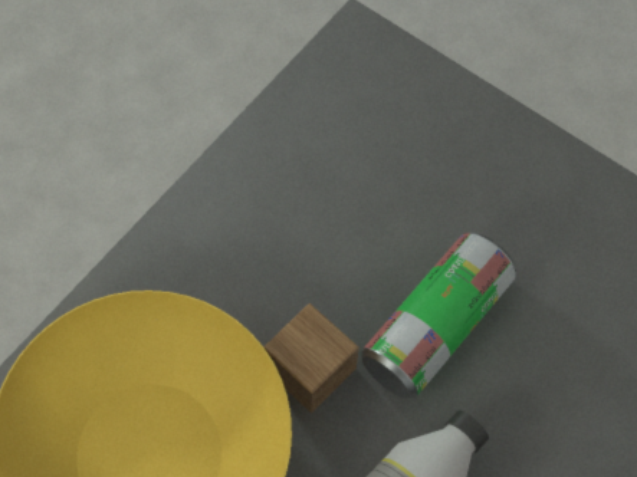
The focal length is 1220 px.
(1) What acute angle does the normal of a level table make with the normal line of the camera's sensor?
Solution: 25 deg
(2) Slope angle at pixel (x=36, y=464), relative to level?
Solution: 41 deg
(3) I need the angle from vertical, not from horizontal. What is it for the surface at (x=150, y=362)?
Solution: 56 deg
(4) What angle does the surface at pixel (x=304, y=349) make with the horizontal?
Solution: 0 deg
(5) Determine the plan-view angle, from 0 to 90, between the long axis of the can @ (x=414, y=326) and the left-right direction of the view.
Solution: 50 deg
